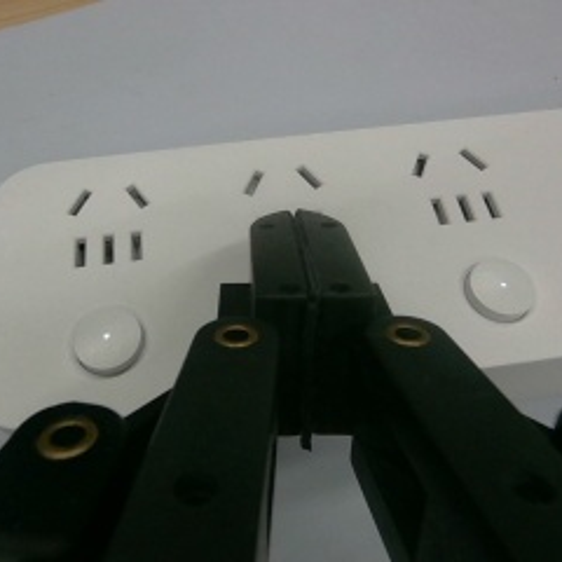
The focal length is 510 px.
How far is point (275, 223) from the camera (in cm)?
10.9
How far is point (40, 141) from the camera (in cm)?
17.4
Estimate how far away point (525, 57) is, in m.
0.194
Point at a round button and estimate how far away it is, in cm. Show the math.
Pixel: (111, 340)
Edges: (73, 341), (144, 341)
Size in the image = 144 - 73 = 71 px
Physical size ~ 1.4 cm
Distance = focal length * physical size / size in the image = 510 * 1.4 / 71 = 10.1 cm
